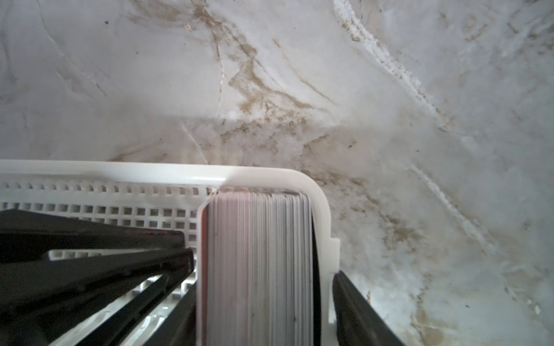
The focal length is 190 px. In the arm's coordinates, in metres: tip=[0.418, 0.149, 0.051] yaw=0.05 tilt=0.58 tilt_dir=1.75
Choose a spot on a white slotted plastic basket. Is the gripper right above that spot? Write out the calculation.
White slotted plastic basket: pixel (122, 193)
Spot straight below the gripper: (274, 282)
Offset right in the image ≈ -0.109 m
Offset up in the image ≈ 0.040 m
Image right, in the arm's axes = (cos(yaw), sin(yaw)) = (cos(0.05), sin(0.05)) = (0.999, 0.050)
Image up, in the arm's axes = (-sin(yaw), cos(yaw)) = (-0.050, 0.999)
Move = offset right * image right + offset up * image up = -0.109 * (0.999, 0.050) + 0.040 * (-0.050, 0.999) = (-0.111, 0.035) m
New position = tip + move = (0.418, 0.149) + (-0.111, 0.035) = (0.307, 0.184) m
Distance to move = sqrt((-0.111)^2 + 0.035^2) = 0.116 m
Lined up (within 0.02 m)? 0.116 >= 0.02, so no
